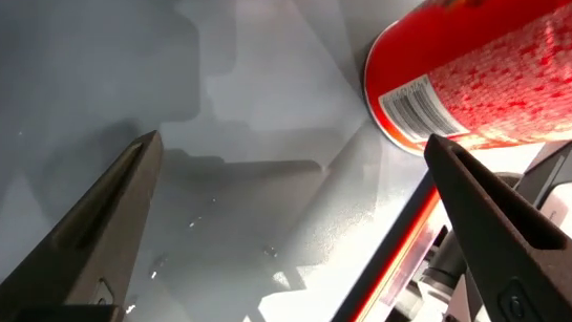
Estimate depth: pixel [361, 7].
0.163 m
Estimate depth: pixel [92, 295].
0.074 m
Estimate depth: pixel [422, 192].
0.164 m
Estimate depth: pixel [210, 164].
0.142 m
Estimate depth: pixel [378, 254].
0.156 m
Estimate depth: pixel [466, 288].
0.326 m
